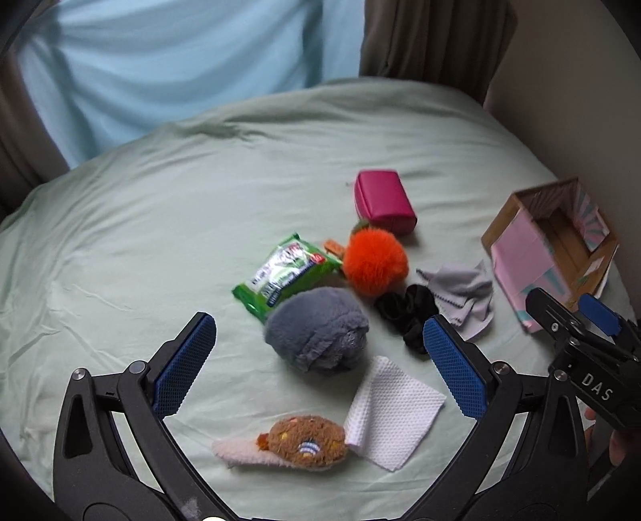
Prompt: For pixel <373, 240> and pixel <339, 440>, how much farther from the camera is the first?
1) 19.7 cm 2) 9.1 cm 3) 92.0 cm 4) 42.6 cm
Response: 2

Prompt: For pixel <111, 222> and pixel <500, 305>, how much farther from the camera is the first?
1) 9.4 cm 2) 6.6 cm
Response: 2

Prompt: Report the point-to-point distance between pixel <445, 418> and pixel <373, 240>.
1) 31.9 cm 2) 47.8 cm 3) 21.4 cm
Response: 3

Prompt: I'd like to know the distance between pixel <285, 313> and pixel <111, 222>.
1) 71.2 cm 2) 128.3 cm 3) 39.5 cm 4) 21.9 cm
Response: 3

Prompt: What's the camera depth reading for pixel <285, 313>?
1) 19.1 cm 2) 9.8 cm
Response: 1

